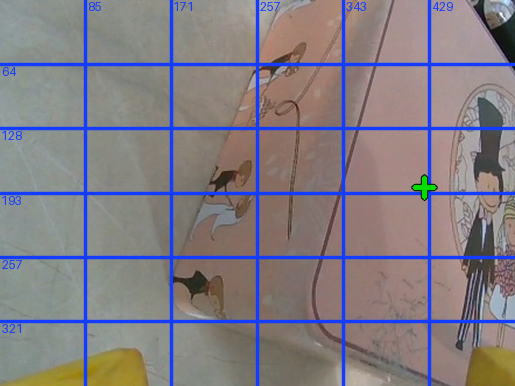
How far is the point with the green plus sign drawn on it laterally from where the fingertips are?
4.8 cm right
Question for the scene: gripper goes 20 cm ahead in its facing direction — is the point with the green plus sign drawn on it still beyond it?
no
